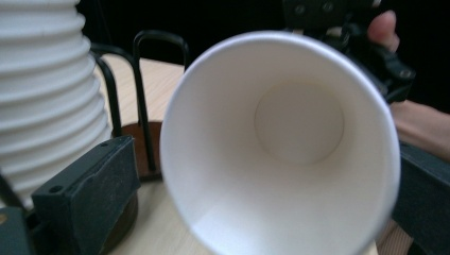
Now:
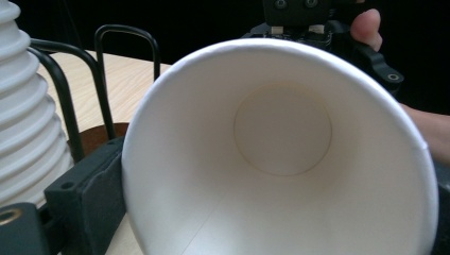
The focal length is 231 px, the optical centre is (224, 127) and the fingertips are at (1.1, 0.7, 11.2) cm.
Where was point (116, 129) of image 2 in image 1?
[150, 126]
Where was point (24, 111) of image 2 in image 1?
[81, 104]
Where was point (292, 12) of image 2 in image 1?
[310, 15]
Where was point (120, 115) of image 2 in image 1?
[153, 113]
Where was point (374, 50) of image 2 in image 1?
[389, 50]
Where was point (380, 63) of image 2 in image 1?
[393, 61]
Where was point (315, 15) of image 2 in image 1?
[333, 17]
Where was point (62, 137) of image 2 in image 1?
[108, 128]
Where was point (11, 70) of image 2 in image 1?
[75, 70]
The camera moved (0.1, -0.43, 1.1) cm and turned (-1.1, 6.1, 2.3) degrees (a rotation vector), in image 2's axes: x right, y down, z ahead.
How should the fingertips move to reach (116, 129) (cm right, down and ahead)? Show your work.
Match in image 1: (150, 126)
Lens distortion: small
Corrected for the turn = (150, 126) rotated by (1.1, -6.1, -2.3) degrees = (122, 125)
Parallax in x = 122 - 116 = 6 px, too small to triangulate
Depth by eye ≈ 27.5 cm
Right of the camera = (x - centre x) · depth / focal length = (116 - 224) · 27.5 / 231 = -12.9 cm
Down from the camera = (y - centre y) · depth / focal length = (129 - 127) · 27.5 / 231 = 0.2 cm
From the fingertips = (right, down, depth) - fingertips = (-12.9, 0.2, 27.5) - (1.1, 0.7, 11.2) = (-14.0, -0.5, 16.3) cm
Is that point where the fingertips would close? no
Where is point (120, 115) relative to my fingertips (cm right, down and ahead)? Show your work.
Match in image 1: (153, 113)
Lens distortion: small
Corrected for the turn = (153, 113) rotated by (1.1, -6.1, -2.3) degrees = (124, 111)
Parallax in x = 124 - 120 = 4 px, too small to triangulate
Depth by eye ≈ 32.6 cm
Right of the camera = (x - centre x) · depth / focal length = (120 - 224) · 32.6 / 231 = -14.7 cm
Down from the camera = (y - centre y) · depth / focal length = (115 - 127) · 32.6 / 231 = -1.7 cm
From the fingertips = (right, down, depth) - fingertips = (-14.7, -1.7, 32.6) - (1.1, 0.7, 11.2) = (-15.8, -2.4, 21.4) cm
Is that point where the fingertips would close? no
